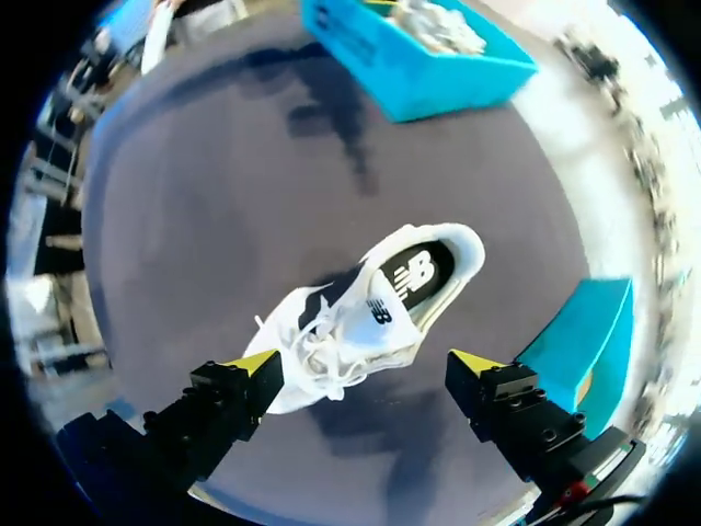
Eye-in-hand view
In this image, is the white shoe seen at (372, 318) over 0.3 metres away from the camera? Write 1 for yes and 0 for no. 0
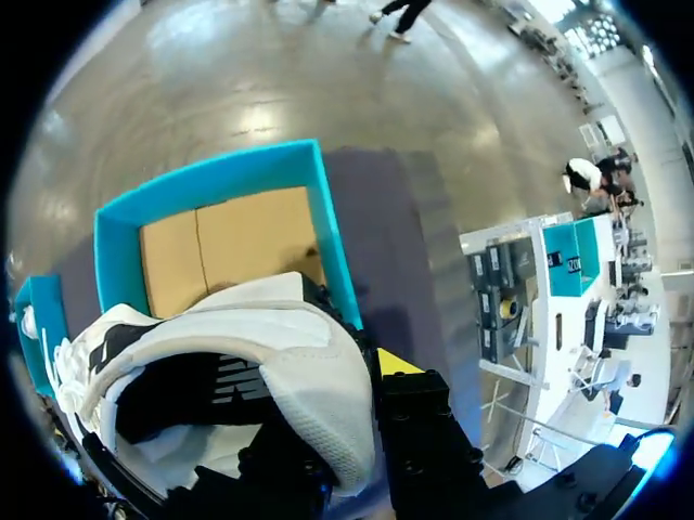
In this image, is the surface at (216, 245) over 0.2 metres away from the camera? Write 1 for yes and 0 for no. 1
